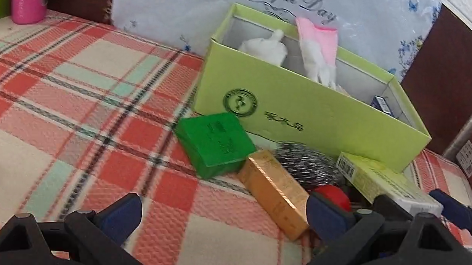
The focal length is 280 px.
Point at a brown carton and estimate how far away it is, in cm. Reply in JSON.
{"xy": [275, 189], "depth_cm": 23.0}
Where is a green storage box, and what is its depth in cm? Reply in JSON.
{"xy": [276, 104], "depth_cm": 28.5}
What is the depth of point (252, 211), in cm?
24.2
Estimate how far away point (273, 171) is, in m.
0.241
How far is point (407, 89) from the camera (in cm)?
41.0
